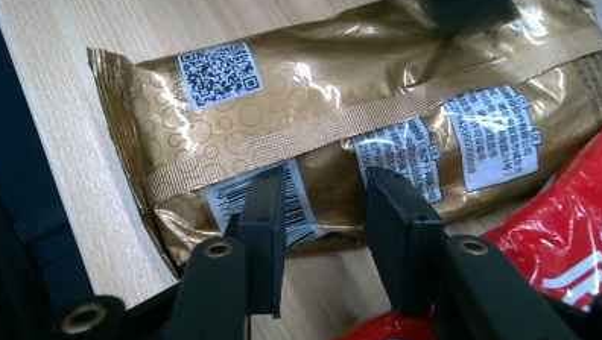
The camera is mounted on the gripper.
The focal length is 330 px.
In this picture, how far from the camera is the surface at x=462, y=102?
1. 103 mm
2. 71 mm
1
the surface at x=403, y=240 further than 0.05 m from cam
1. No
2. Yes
2
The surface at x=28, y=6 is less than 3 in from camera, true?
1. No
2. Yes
1
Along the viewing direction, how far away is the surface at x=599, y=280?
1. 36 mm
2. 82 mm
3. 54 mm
2
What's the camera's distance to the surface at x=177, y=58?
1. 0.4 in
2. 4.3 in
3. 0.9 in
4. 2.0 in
2
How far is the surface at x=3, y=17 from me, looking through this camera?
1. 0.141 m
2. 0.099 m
1
